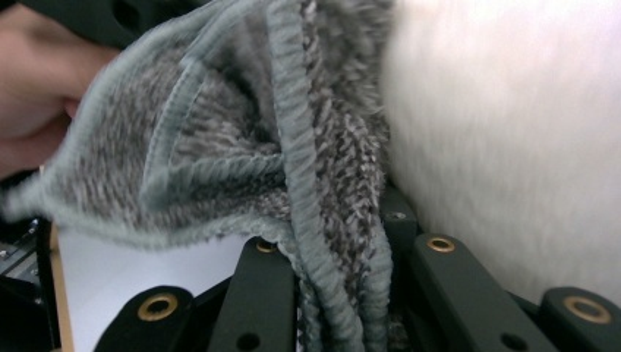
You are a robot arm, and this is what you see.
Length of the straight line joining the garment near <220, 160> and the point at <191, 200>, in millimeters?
14 mm
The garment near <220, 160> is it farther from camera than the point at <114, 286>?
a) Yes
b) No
b) No
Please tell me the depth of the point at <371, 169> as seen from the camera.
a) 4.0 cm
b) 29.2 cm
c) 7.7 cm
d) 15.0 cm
c) 7.7 cm
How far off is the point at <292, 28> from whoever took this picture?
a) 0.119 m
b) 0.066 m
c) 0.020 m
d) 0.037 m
b) 0.066 m
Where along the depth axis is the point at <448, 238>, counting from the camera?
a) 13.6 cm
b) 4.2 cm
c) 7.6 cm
c) 7.6 cm
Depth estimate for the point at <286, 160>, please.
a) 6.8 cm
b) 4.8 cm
a) 6.8 cm
